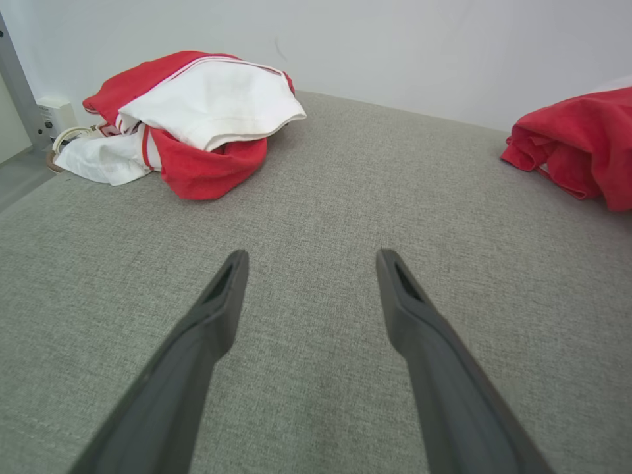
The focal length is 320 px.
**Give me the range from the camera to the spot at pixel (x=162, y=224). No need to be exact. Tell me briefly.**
Somewhere near 8 inches.

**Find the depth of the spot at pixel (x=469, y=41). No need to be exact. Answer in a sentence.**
That's 19 inches.

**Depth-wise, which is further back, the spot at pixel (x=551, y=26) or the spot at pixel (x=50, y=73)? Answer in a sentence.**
I'd go with the spot at pixel (x=50, y=73).

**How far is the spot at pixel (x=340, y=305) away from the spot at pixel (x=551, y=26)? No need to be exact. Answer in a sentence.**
That's roughly 22 inches.

